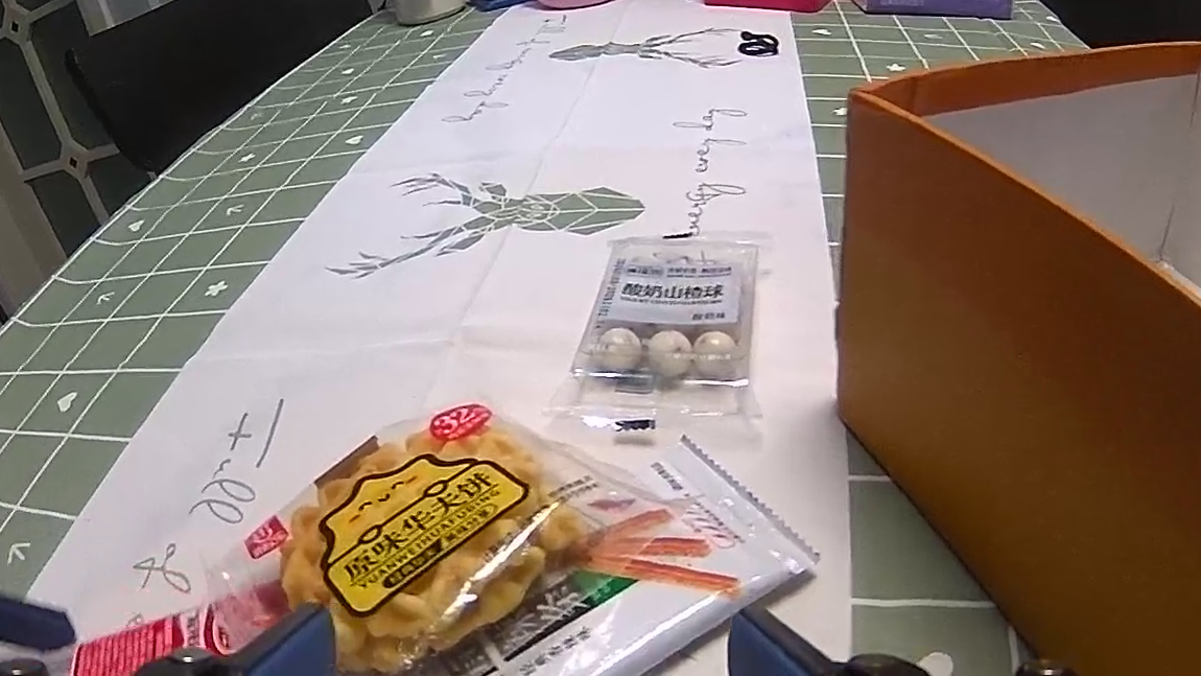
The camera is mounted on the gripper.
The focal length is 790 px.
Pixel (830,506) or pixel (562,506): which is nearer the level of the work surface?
Pixel (830,506)
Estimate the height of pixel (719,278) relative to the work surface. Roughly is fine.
19 millimeters
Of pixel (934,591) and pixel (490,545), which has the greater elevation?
Pixel (490,545)
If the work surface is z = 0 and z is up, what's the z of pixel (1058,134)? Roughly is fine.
85 millimeters
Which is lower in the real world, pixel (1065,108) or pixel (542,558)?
Pixel (542,558)
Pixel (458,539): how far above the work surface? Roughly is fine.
39 millimeters
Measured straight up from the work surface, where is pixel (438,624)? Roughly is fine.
34 millimeters
